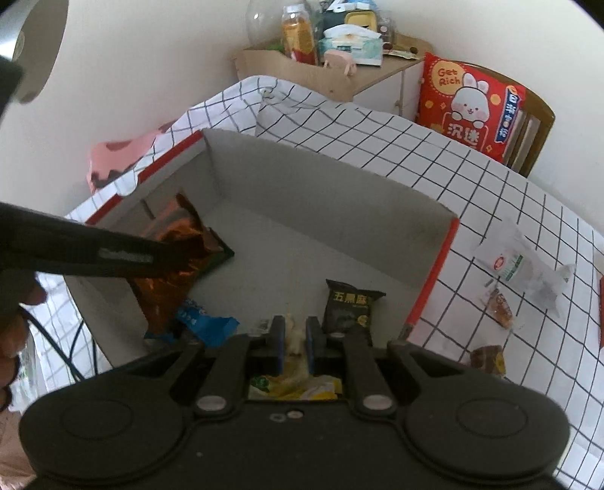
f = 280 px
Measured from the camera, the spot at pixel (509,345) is 20.6cm away.
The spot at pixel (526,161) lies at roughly 67.1cm from the camera.
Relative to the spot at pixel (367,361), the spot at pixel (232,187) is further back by 24.9cm.
